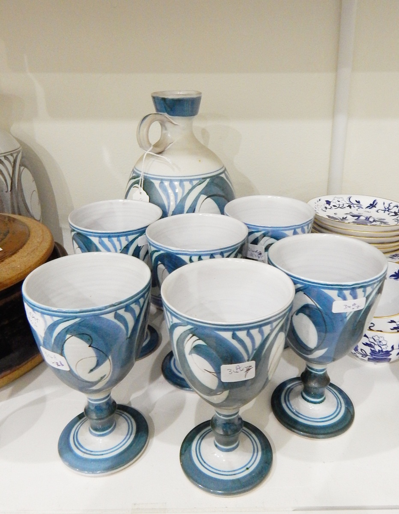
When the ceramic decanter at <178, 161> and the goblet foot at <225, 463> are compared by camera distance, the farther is the ceramic decanter.
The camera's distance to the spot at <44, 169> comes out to 0.812 metres.
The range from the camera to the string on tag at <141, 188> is 0.658 metres.
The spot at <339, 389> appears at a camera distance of 0.592 metres.
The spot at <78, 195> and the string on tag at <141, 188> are 0.190 metres apart.
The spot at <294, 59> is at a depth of 0.735 metres.
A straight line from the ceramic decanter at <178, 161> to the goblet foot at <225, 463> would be 0.282 metres long.
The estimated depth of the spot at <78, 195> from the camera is 0.825 metres.
